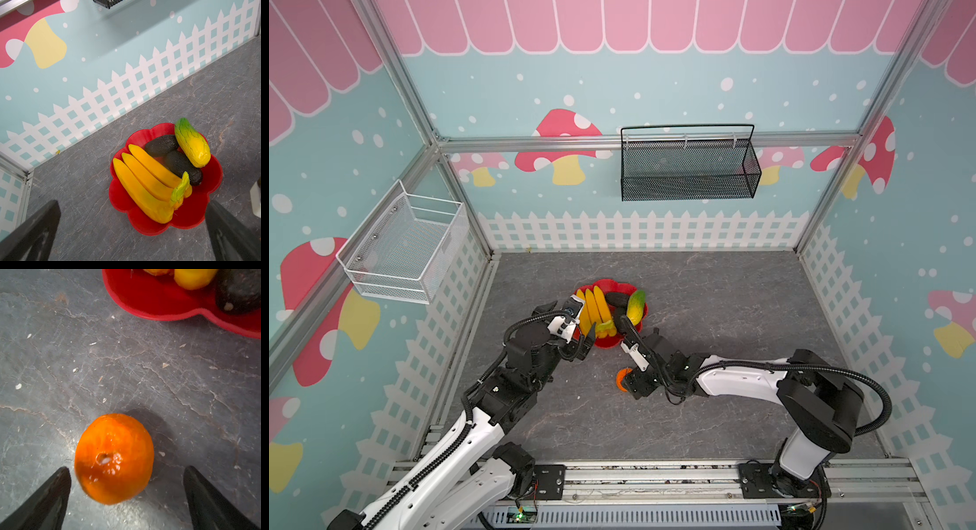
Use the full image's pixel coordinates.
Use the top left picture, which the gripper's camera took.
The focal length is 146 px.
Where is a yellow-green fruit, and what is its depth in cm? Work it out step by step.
Location: (192, 143)
Opposite edges: (177, 120), (206, 163)
Span in the image = √((206 - 177)² + (163 - 120)²) = 52 px
Physical span ≈ 11.4 cm
Distance from the camera = focal length × physical span / span in the image = 146 × 11.4 / 52 = 32.0 cm
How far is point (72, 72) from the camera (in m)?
0.492
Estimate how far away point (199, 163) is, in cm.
29.0
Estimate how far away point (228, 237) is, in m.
0.073
